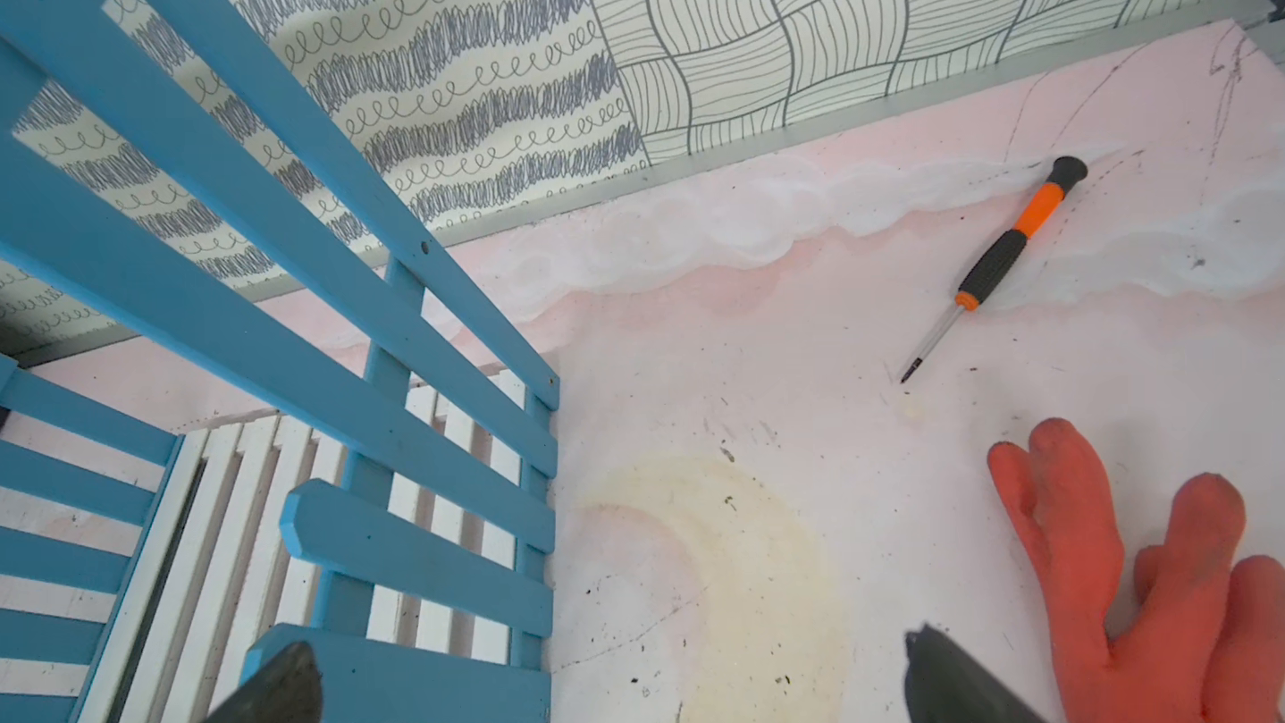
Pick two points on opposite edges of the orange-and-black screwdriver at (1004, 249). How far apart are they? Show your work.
Physical span ≈ 14.4 cm
Endpoints: (900, 381), (1078, 158)
Span in the image = √((1078 − 900)² + (381 − 158)²) = 285 px
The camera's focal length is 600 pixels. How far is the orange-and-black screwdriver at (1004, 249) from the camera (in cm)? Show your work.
Distance from the camera = focal length × physical span / span in the image = 600 × 14.4 / 285 = 30.3 cm
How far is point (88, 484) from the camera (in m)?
0.371
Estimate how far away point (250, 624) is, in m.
0.333
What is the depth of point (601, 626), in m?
0.292
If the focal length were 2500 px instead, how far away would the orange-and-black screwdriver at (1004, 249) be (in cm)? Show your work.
Distance from the camera = focal length × physical span / span in the image = 2500 × 14.4 / 285 = 126.3 cm
